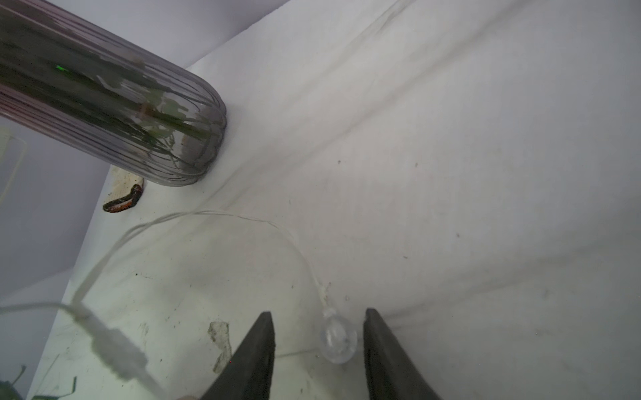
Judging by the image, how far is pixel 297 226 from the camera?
0.449 feet

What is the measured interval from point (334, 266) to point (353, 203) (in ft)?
0.105

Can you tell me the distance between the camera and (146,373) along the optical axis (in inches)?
7.66

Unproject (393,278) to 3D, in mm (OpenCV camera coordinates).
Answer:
(34, 34, 98)

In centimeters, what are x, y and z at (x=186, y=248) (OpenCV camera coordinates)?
(-12.1, 4.7, 20.8)

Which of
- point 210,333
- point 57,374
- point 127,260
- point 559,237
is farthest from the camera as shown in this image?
point 57,374

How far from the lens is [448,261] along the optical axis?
88 millimetres

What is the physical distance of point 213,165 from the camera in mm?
218

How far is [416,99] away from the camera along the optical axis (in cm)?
11.3

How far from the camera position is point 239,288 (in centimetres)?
15.4

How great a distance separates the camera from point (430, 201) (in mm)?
97

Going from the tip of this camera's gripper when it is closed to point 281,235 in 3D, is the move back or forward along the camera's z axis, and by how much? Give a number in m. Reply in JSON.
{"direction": "forward", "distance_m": 0.048}

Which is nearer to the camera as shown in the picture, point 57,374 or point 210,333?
point 210,333

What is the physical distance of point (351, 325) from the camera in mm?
103

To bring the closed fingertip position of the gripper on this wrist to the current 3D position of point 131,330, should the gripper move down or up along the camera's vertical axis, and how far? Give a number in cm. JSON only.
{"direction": "down", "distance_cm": 8.0}

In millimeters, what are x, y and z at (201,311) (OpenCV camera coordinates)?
(-88, 83, 171)

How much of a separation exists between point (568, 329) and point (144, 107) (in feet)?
0.835

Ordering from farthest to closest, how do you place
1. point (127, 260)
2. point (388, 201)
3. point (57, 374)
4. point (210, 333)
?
point (57, 374), point (127, 260), point (210, 333), point (388, 201)

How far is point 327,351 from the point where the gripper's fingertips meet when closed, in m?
0.023

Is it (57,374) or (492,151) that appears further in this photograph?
(57,374)

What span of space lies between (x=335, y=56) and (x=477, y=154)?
0.366 ft

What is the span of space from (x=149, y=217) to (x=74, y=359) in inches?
8.93

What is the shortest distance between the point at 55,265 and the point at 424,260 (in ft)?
2.297

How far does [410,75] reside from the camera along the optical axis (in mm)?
118

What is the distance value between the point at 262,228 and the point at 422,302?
0.105 m

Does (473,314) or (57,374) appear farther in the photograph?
(57,374)

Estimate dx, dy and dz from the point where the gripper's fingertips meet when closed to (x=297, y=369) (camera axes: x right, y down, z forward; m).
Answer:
(-0.010, 0.032, 0.018)
